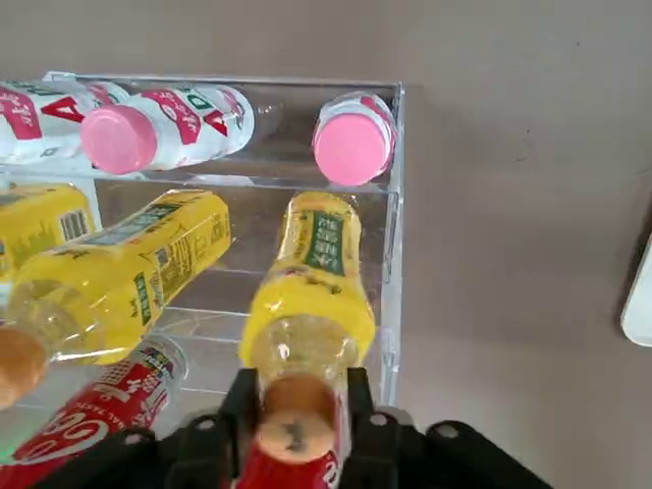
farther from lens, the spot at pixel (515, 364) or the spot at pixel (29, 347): The spot at pixel (515, 364)
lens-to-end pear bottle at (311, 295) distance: 0.176 m
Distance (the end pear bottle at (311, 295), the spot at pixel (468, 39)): 0.320 m
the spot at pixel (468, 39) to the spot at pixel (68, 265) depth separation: 0.172 m
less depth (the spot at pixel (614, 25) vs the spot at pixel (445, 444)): The spot at pixel (445, 444)
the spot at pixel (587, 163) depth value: 0.393 m
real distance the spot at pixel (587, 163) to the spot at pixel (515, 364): 0.248 m
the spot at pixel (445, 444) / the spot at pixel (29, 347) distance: 0.169 m
